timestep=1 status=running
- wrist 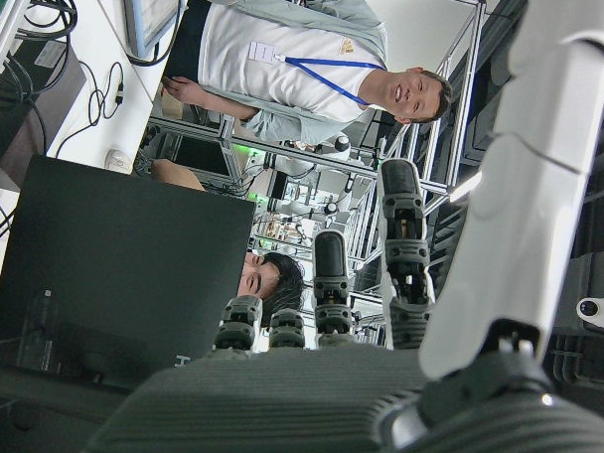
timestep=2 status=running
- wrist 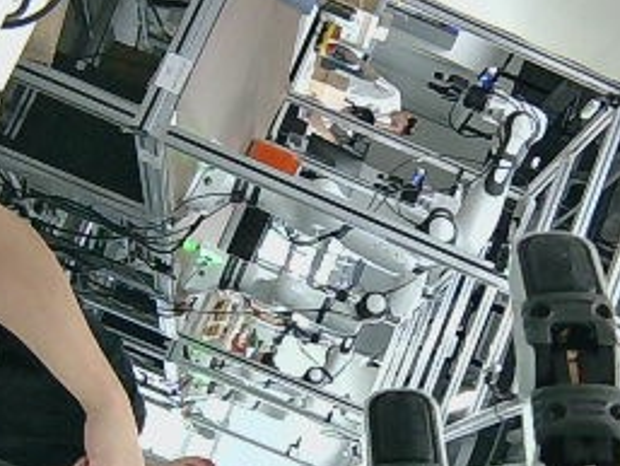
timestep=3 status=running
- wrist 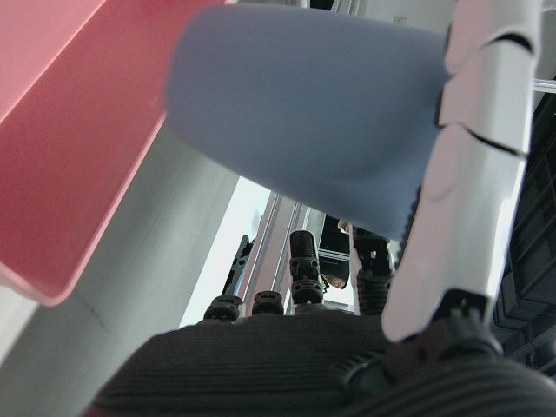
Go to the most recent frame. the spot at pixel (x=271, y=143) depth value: 14 cm
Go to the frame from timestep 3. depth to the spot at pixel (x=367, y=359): 9 cm
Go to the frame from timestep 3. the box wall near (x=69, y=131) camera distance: 32 cm
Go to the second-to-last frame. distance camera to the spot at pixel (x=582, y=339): 20 cm
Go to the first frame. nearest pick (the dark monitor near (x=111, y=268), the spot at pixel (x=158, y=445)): the spot at pixel (x=158, y=445)
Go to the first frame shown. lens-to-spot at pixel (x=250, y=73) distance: 152 cm
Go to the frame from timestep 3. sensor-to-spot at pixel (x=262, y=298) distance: 22 cm
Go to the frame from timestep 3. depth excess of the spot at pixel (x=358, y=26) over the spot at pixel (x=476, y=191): 6 cm
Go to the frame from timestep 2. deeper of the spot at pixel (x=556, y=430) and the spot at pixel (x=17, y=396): the spot at pixel (x=17, y=396)
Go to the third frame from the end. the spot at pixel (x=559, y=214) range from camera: 7 cm
